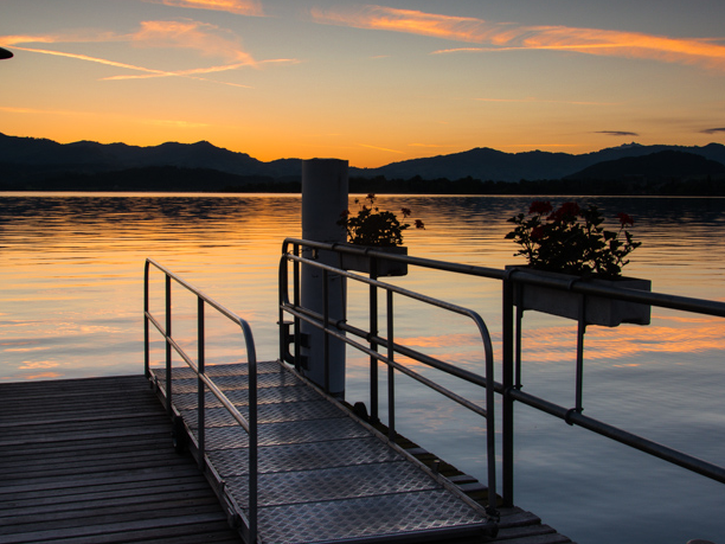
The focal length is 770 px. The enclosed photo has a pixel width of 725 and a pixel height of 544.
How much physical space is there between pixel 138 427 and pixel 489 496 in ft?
9.58

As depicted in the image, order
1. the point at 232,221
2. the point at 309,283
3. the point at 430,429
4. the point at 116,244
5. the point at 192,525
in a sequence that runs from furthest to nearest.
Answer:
the point at 232,221
the point at 116,244
the point at 430,429
the point at 309,283
the point at 192,525

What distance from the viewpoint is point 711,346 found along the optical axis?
12.9m

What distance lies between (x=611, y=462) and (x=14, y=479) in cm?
578

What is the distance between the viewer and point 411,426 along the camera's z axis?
8780 millimetres

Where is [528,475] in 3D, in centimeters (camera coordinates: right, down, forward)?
(156, 192, 741)

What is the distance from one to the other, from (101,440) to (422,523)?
8.55 feet

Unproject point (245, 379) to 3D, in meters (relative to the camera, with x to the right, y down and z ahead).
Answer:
(-0.94, 0.86, 6.15)

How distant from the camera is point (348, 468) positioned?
415 cm

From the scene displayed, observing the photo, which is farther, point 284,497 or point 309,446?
point 309,446

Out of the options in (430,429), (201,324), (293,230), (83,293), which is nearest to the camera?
(201,324)

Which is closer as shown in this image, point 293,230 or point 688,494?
point 688,494

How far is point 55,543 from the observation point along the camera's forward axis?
3.44 metres

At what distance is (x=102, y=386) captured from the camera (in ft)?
21.9

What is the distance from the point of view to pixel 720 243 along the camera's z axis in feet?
106

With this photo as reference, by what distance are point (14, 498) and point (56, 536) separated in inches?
25.5

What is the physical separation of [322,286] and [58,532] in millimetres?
3242

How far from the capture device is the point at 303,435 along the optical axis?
15.5 ft

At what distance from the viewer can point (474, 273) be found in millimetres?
4226

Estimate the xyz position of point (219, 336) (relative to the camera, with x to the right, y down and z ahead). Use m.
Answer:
(-2.51, 1.12, 13.40)

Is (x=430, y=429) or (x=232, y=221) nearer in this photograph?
(x=430, y=429)

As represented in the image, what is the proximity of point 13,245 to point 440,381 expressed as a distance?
22.2m

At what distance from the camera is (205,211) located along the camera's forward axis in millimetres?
64635
